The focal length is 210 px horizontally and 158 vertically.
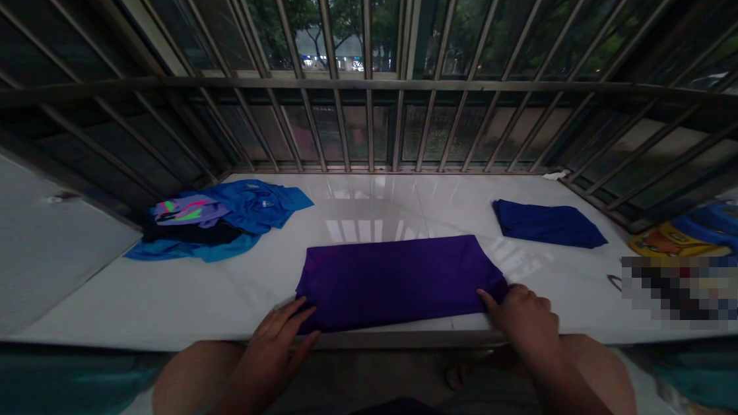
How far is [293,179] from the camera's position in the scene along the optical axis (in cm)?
95.0

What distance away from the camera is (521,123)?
0.656 meters

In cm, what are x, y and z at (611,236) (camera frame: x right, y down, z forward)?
(75.9, 11.9, 59.9)

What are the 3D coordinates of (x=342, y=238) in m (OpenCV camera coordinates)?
(-0.176, 0.270, 1.429)

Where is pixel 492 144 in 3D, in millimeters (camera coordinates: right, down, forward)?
(484, -325, 740)

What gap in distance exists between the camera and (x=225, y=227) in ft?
1.974

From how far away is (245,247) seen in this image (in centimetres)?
59.2

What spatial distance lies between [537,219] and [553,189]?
390mm

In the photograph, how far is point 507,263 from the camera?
132.2cm

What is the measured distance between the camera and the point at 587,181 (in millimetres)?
721

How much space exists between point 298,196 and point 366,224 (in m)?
0.625

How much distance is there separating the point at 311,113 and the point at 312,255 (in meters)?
0.582

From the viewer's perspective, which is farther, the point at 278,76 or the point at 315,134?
the point at 315,134

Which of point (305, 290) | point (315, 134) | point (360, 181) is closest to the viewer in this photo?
point (305, 290)

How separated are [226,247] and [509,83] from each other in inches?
39.47

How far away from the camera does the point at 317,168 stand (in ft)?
2.981

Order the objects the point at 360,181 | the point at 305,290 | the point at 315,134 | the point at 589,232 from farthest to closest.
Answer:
the point at 360,181 > the point at 315,134 > the point at 589,232 > the point at 305,290

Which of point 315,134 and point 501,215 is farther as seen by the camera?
point 315,134

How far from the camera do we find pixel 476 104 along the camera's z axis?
24.19 inches

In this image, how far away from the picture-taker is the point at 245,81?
22.30 inches

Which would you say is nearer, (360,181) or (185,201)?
(185,201)

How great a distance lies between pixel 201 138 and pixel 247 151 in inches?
5.89

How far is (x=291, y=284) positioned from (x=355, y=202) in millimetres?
618
